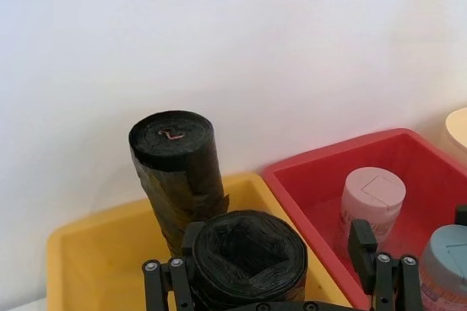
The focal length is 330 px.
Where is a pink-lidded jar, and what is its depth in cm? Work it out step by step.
Position in the image: (373, 194)
Edge pixels: (341, 208), (395, 220)
Size in the image = √((395 - 341)² + (220 - 208)²) = 55 px
Actual size ≈ 4.7 cm
Depth = focal length · actual size / size in the image = 330 · 4.7 / 55 = 28.2 cm
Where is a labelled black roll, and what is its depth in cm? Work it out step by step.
Position in the image: (172, 142)
Edge pixels: (145, 190), (219, 171)
Size in the image = √((219 - 145)² + (190 - 171)²) = 76 px
Actual size ≈ 4.4 cm
Depth = focal length · actual size / size in the image = 330 · 4.4 / 76 = 19.1 cm
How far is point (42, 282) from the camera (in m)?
0.303
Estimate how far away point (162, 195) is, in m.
0.186
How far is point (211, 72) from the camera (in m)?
0.250
